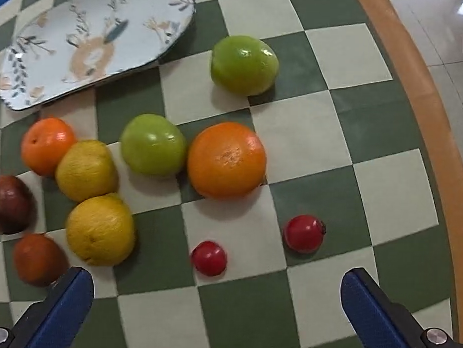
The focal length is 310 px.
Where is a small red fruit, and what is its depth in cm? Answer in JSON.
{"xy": [209, 257], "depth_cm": 24.1}
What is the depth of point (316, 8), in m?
0.292
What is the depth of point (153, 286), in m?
0.266
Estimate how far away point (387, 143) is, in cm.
25.4
